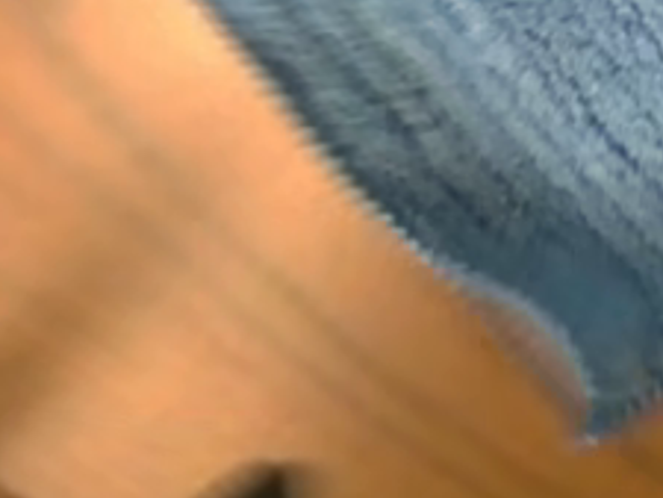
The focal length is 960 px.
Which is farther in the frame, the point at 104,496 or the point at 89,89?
the point at 104,496

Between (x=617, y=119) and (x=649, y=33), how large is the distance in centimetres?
1.5

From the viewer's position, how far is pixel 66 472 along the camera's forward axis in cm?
25.4

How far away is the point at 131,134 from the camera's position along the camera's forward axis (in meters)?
0.185

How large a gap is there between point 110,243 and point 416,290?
0.063m

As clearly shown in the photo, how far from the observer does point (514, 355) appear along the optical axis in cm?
17.9

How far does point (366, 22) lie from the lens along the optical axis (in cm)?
14.9

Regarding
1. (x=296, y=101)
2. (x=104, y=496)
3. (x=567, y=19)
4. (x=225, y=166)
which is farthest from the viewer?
(x=104, y=496)

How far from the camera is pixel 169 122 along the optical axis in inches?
7.09

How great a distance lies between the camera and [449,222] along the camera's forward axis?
0.530 ft

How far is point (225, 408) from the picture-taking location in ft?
0.719

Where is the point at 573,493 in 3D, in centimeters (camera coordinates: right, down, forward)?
(5.0, 5.1, 19.5)

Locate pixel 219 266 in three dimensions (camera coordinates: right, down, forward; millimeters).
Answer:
(-20, 3, 196)

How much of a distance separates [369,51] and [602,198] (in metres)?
0.044

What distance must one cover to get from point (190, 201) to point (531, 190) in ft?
0.221

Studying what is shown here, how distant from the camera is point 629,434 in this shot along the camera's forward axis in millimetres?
180

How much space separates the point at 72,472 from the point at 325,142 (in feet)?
0.426

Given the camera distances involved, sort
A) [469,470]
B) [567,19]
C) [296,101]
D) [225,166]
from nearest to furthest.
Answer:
[567,19]
[296,101]
[225,166]
[469,470]

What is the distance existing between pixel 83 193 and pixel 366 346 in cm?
6.1

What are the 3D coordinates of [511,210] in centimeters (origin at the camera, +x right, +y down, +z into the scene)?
(3.0, -0.6, 15.7)

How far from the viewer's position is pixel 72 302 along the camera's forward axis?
0.714ft

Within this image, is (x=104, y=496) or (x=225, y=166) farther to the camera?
(x=104, y=496)

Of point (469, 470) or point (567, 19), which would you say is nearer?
point (567, 19)
